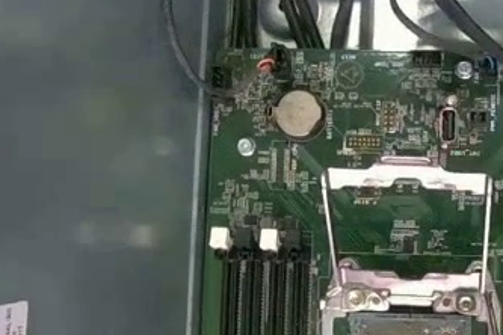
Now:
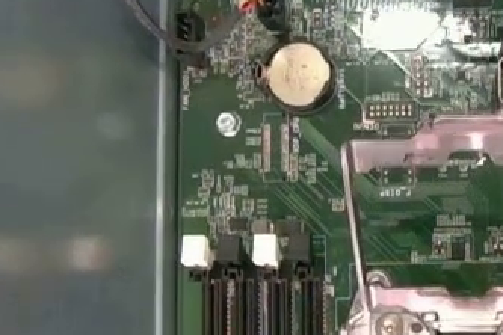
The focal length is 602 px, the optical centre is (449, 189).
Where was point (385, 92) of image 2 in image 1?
[361, 128]
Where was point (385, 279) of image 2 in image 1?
[355, 264]
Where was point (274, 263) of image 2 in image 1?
[274, 249]
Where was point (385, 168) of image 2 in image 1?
[355, 185]
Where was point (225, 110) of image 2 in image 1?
[244, 137]
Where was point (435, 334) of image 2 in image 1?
[388, 305]
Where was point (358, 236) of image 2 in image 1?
[333, 234]
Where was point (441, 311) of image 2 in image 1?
[393, 289]
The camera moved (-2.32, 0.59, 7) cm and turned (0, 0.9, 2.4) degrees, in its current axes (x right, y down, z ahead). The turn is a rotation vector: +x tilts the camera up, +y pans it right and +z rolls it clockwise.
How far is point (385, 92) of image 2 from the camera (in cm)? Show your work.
In image 1: (361, 128)
Lens distortion: small
Without the rotation = (361, 128) rotated by (0, -0.9, -2.4) degrees = (349, 132)
Disparity in y = 132 - 92 = 40 px
Pixels from centre = 132 - 189 = -57 px
Depth = (focal length · move down - pixels from centre · move ahead) / disparity = (602 · 0.59 - (-57) · 7) / 40 = (355.18 - (-399)) / 40 = 754.18 / 40 = 18.9 cm
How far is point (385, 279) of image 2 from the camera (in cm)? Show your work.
In image 1: (355, 264)
Lens distortion: small
Without the rotation = (355, 264) rotated by (0, -0.9, -2.4) degrees = (349, 268)
Disparity in x = 349 - 385 = -36 px
Pixels from centre = 349 - 449 = -100 px
Depth = (focal length · move right - pixels from centre · move ahead) / disparity = (602 · (-2.32) - (-100) · 7) / (-36) = (-1396.64 - (-700)) / (-36) = -696.64 / (-36) = 19.4 cm
